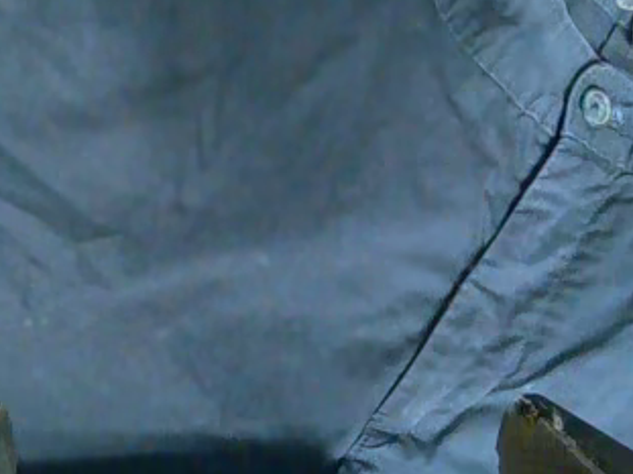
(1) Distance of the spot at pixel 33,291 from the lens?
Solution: 25.6 centimetres
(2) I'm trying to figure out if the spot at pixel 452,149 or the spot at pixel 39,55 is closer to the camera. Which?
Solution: The spot at pixel 39,55
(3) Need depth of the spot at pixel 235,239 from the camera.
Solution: 27.2 centimetres
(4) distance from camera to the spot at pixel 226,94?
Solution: 26.3 centimetres
